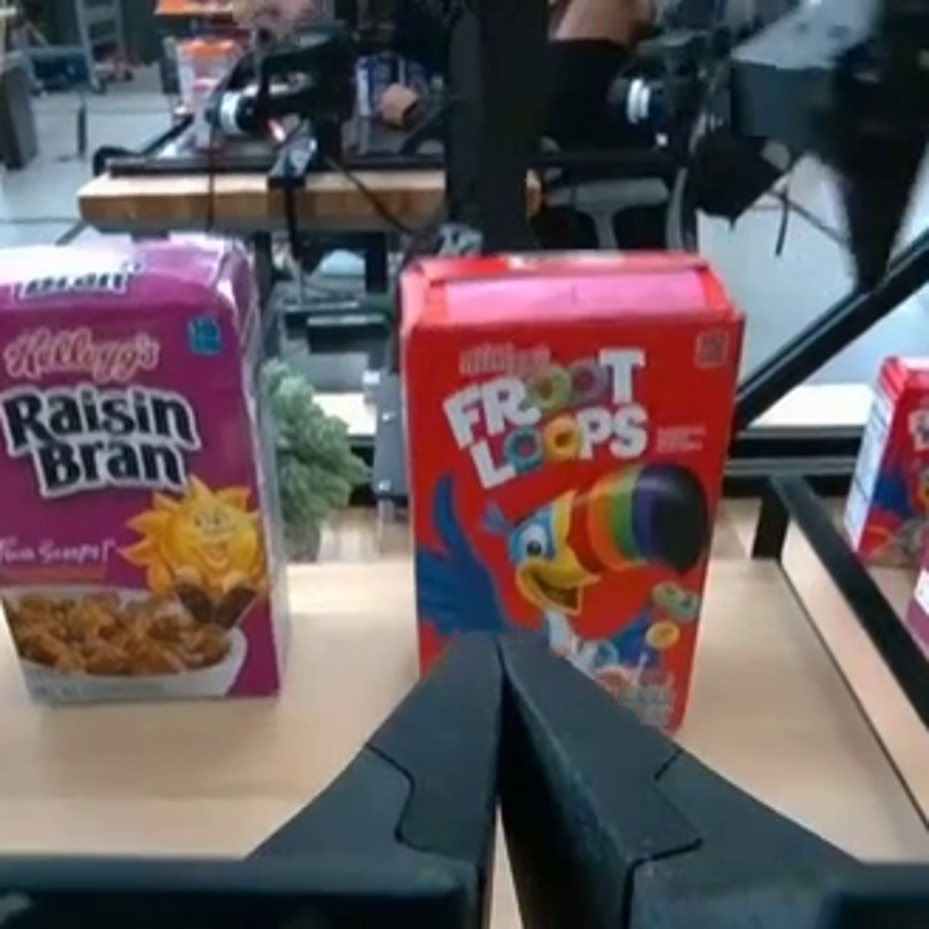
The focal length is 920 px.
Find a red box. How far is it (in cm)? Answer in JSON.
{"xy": [567, 349], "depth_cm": 19.7}
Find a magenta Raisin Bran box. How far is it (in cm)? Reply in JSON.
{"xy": [89, 341], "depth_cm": 21.1}
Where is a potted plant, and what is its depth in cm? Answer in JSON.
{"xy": [321, 468], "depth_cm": 50.8}
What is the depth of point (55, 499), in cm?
23.3
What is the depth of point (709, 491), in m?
0.21
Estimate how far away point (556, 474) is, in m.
0.21
